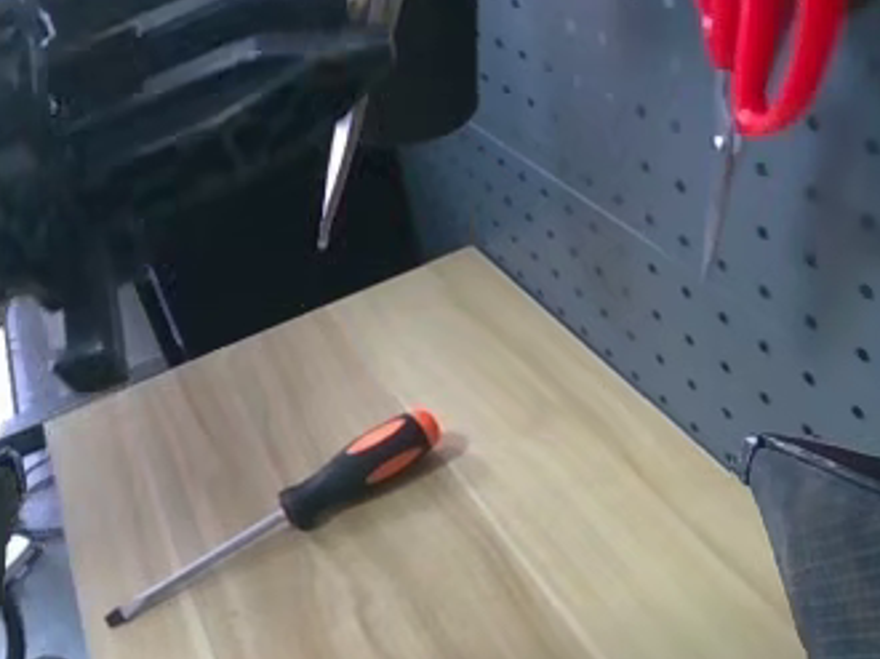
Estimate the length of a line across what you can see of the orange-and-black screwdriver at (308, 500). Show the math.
Real size ≈ 17.9 cm
Edges: (111, 624), (436, 421)
Apparent size = √((436 - 111)² + (624 - 421)²) = 383 px
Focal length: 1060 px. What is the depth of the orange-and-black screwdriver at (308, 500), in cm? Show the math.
Distance from the camera = focal length · real size / apparent size = 1060 · 17.9 / 383 = 49.5 cm
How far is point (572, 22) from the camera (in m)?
0.429
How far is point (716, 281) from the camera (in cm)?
39.9
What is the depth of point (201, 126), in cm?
22.3
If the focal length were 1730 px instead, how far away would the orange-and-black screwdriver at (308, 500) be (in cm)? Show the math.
Distance from the camera = focal length · real size / apparent size = 1730 · 17.9 / 383 = 80.9 cm
